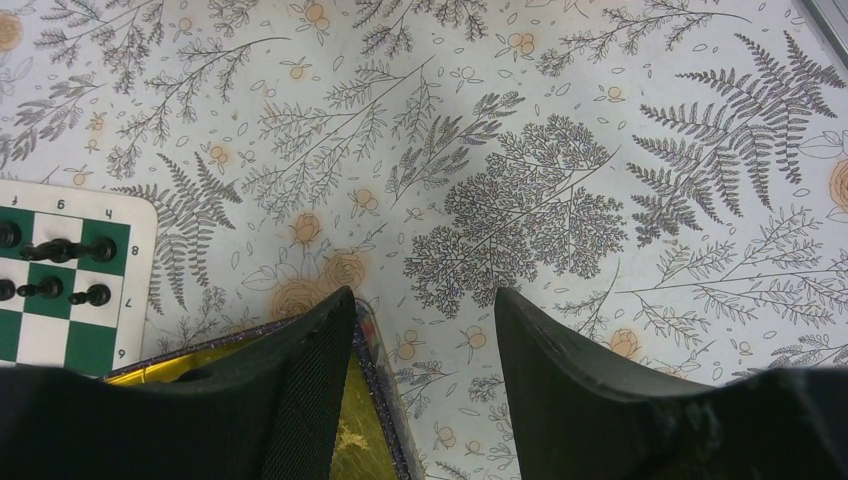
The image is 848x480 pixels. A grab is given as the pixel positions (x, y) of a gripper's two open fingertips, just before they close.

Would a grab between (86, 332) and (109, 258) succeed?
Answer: Yes

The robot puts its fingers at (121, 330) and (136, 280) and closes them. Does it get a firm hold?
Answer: No

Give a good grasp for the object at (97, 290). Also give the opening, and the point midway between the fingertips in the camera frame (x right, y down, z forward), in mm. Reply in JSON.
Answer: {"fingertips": [[78, 308], [113, 282]], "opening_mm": 33, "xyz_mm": [-234, 36, 301]}

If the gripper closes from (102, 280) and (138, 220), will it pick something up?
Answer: No

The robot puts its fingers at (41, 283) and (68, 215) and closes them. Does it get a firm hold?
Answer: Yes

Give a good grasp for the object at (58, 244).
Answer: [[39, 278], [73, 217]]

